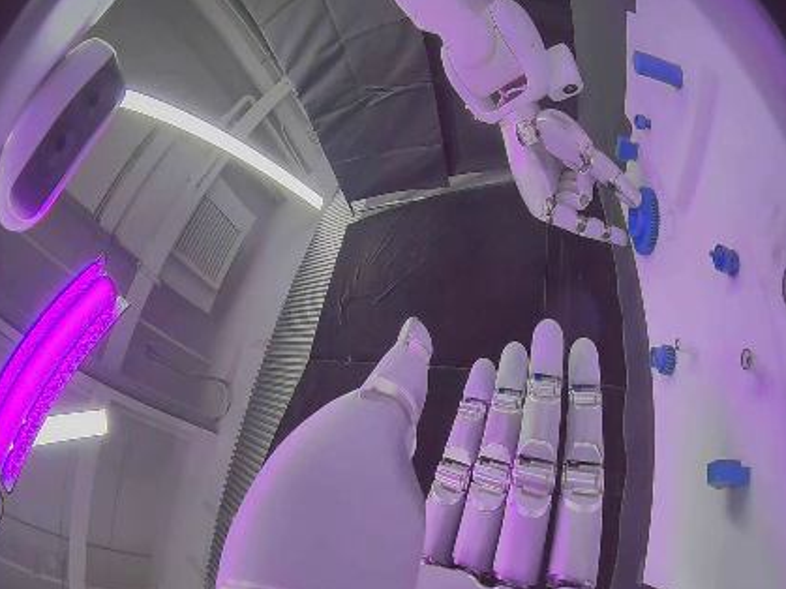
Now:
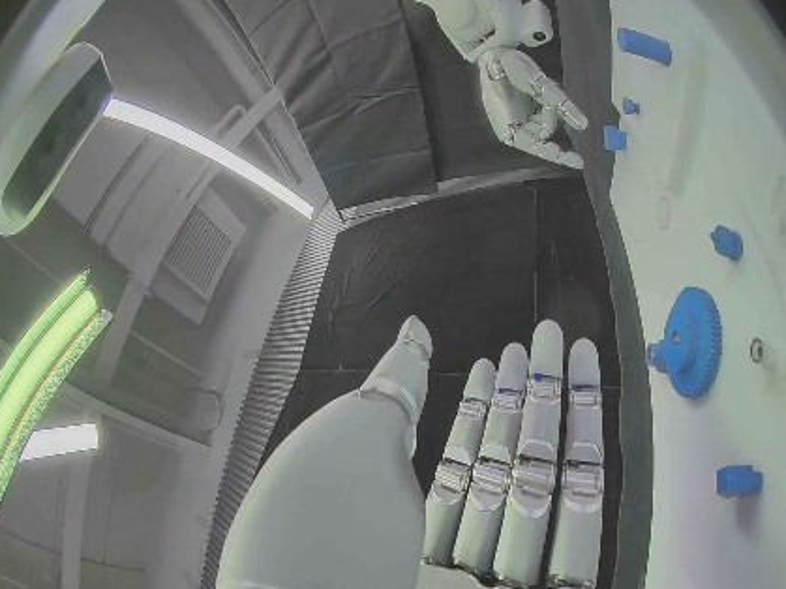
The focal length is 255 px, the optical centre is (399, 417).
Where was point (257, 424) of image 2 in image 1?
[266, 413]
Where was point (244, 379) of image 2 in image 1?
[253, 368]
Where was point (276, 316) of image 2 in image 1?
[285, 306]
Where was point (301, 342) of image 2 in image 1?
[310, 332]
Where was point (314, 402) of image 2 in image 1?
[323, 392]
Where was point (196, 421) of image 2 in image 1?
[204, 408]
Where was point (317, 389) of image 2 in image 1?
[327, 379]
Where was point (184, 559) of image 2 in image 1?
[191, 545]
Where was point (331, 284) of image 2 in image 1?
[341, 275]
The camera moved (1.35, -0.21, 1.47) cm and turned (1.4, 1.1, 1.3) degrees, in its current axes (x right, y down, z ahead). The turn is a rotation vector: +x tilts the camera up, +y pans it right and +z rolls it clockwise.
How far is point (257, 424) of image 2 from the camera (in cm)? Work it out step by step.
Same point in image 1: (266, 413)
Lens distortion: too large to triangulate
Depth ~ 132.8 cm
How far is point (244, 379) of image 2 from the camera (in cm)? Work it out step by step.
Same point in image 1: (253, 368)
Lens distortion: too large to triangulate
Depth ~ 154.9 cm
